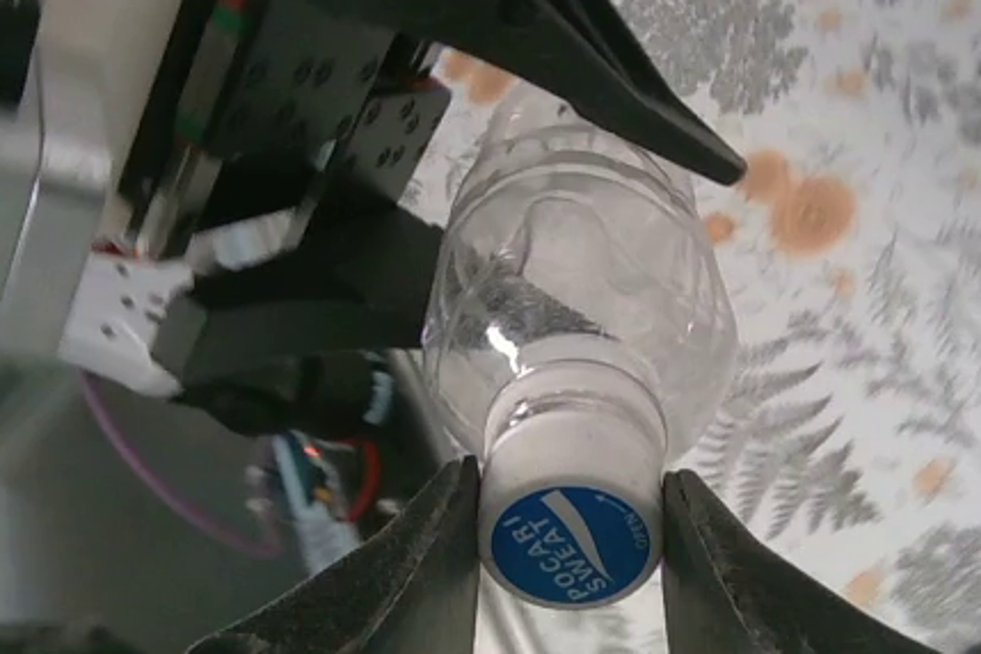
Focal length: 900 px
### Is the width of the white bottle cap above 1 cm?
Yes

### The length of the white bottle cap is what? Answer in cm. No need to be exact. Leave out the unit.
4

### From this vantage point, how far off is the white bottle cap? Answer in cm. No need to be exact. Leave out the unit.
14

